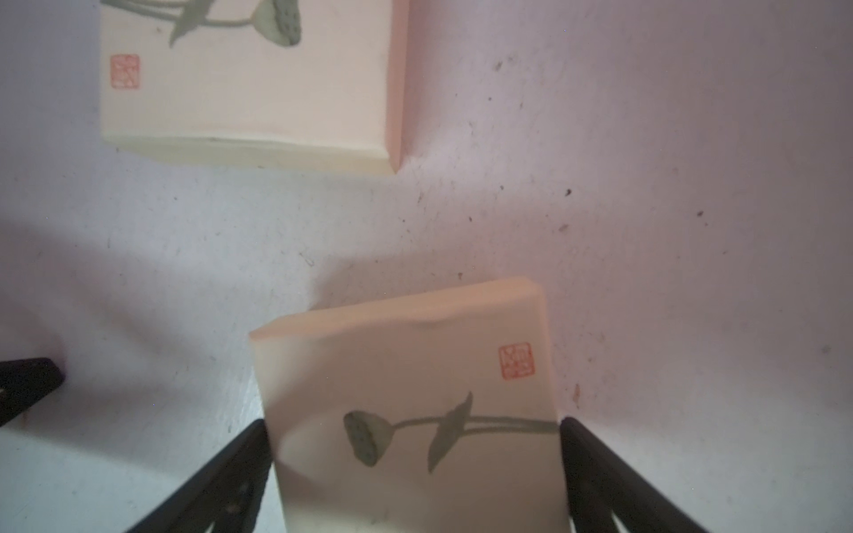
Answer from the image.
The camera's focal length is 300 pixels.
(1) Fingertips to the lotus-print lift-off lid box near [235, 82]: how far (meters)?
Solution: 0.11 meters
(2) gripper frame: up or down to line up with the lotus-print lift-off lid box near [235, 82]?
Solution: up
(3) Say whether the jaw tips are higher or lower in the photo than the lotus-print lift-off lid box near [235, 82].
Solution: lower
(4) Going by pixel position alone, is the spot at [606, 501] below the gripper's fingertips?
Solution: yes
